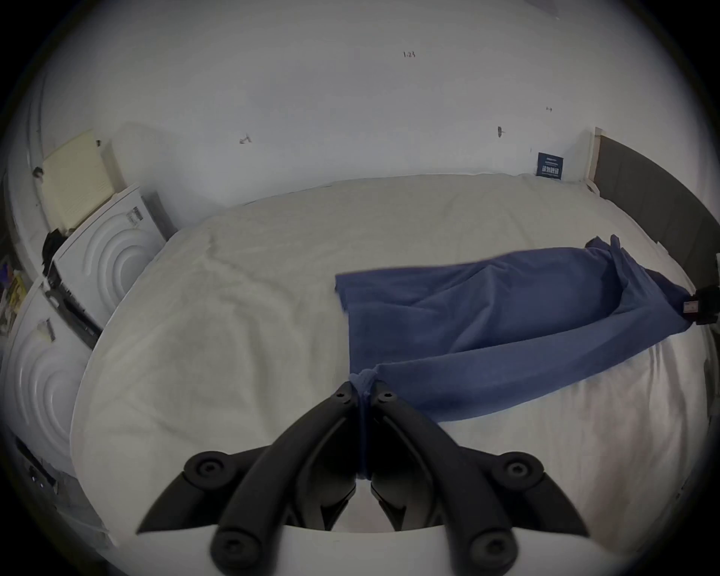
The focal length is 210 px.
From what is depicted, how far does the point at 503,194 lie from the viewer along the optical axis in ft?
1.60

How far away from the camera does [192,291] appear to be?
14.02 inches

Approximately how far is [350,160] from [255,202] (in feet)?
1.26

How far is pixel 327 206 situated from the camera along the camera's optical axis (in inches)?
20.83

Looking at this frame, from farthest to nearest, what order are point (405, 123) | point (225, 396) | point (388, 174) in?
1. point (388, 174)
2. point (405, 123)
3. point (225, 396)

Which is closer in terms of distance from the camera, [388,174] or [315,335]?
[315,335]

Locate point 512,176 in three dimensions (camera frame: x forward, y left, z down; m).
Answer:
(0.614, -0.586, -0.434)

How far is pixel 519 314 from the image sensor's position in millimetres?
183

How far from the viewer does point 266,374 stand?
219mm

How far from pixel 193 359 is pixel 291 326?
0.550ft

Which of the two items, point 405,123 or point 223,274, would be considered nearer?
point 223,274

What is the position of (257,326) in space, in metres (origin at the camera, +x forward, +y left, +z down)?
(0.270, 0.142, 0.052)

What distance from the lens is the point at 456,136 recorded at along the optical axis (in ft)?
1.98

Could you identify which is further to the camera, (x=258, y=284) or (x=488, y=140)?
(x=488, y=140)

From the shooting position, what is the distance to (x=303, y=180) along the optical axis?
2.441 feet

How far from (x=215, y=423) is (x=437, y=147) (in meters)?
0.94

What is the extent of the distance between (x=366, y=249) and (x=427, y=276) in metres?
0.13

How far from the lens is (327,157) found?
0.69m

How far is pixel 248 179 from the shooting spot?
728mm

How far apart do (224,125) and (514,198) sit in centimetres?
103.7

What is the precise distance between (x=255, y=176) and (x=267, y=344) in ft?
2.53

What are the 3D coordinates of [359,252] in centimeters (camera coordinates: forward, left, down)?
(35.7, 0.2, -6.1)

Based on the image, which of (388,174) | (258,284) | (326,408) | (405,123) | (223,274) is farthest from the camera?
(388,174)
